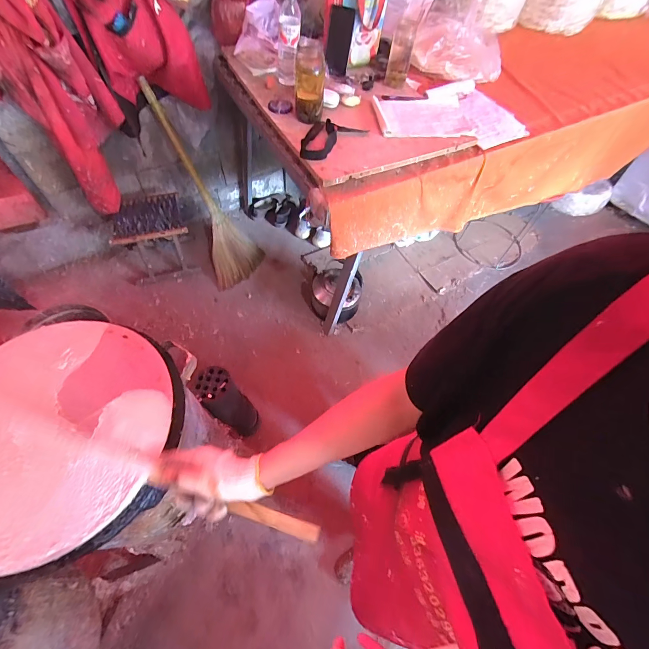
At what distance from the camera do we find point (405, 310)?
5.676 ft

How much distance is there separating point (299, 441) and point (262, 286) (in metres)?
1.395

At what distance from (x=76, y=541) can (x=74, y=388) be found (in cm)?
22.6

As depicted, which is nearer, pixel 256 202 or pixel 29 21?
pixel 29 21

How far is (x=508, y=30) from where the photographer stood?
5.356 feet

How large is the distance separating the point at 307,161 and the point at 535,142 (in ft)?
2.696

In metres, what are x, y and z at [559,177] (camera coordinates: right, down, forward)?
(1.002, -0.627, 1.420)

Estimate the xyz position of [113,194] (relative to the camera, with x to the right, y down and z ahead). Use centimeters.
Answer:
(-90.5, -55.7, 142.8)

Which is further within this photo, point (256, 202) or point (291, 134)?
point (256, 202)

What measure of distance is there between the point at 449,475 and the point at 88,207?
1.928 m

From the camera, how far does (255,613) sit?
109.3 cm

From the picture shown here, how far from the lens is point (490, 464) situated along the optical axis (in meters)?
0.254

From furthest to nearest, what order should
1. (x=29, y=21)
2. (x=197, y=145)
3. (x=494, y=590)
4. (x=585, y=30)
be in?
(x=585, y=30) → (x=197, y=145) → (x=29, y=21) → (x=494, y=590)

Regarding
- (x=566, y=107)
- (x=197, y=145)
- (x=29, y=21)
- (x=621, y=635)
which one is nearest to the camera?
(x=621, y=635)

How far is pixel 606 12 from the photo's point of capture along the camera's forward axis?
1790 millimetres

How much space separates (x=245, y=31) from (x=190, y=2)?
0.166 meters

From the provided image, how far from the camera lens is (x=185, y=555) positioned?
3.694 ft

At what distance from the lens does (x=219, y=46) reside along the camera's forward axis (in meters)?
1.184

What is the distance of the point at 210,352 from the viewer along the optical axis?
5.111ft

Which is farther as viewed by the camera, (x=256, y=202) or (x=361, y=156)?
(x=256, y=202)

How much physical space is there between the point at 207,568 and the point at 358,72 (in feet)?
5.745

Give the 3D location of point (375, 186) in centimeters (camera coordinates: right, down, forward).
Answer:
(13.9, -37.3, 90.2)

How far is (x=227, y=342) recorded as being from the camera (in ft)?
5.202
